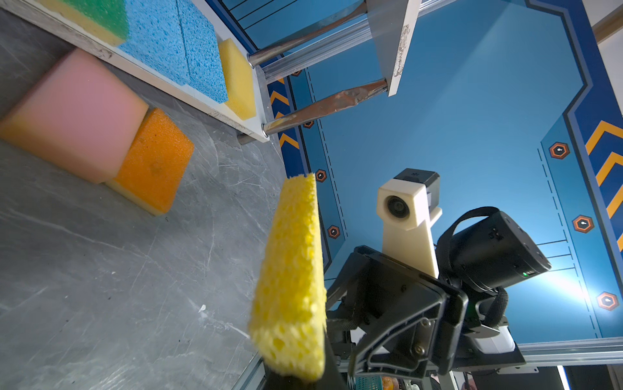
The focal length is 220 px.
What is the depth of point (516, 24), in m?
0.64
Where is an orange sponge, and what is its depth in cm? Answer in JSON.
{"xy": [148, 179], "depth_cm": 24.9}
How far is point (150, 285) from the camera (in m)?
0.24
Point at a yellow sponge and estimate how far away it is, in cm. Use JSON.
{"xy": [237, 68], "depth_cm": 37.1}
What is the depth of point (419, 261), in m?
0.19
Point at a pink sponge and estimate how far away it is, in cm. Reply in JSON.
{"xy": [74, 122], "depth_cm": 18.6}
